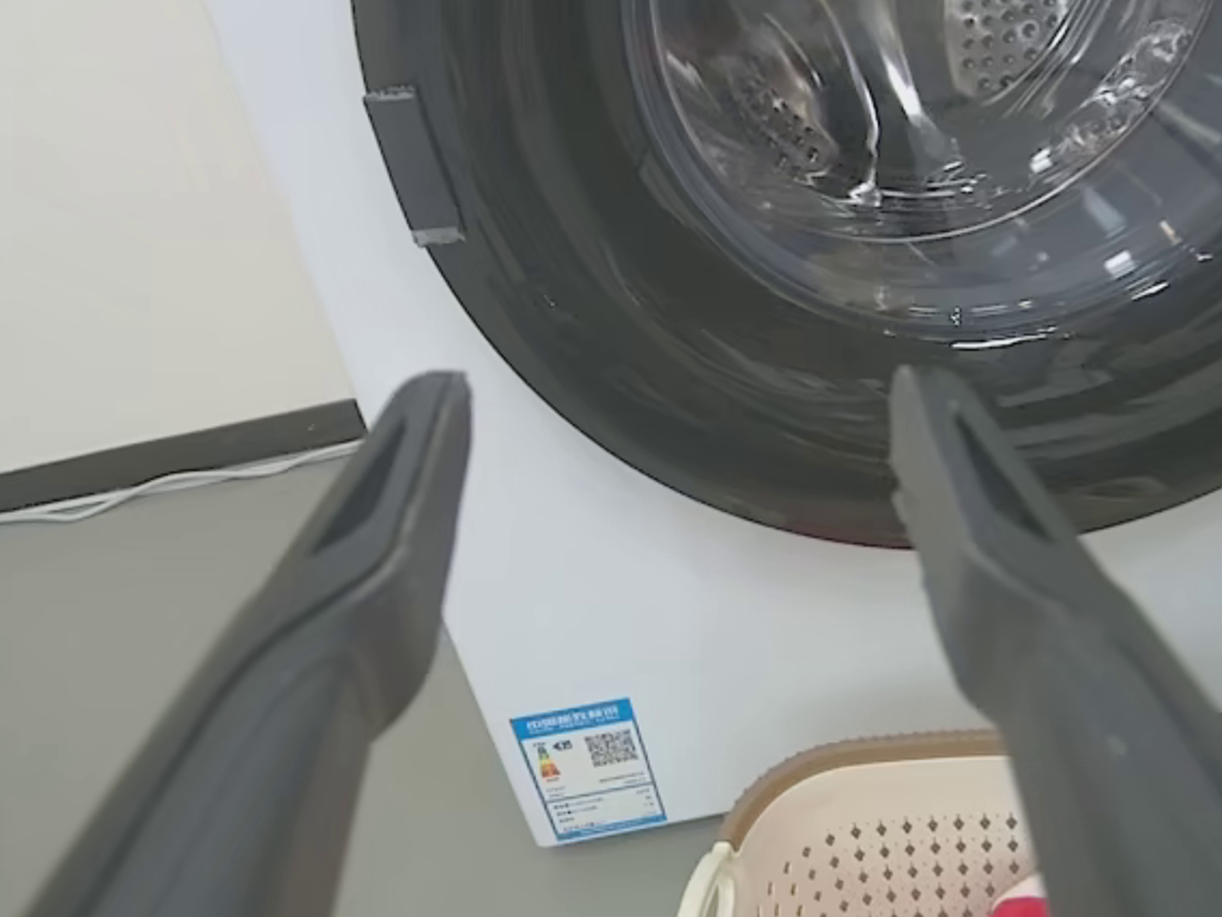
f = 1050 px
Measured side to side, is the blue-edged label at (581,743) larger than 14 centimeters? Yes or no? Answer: no
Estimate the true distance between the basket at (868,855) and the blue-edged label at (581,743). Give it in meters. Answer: 0.166
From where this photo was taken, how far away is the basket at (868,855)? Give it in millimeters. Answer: 533
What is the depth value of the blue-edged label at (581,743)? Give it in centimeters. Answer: 58.8
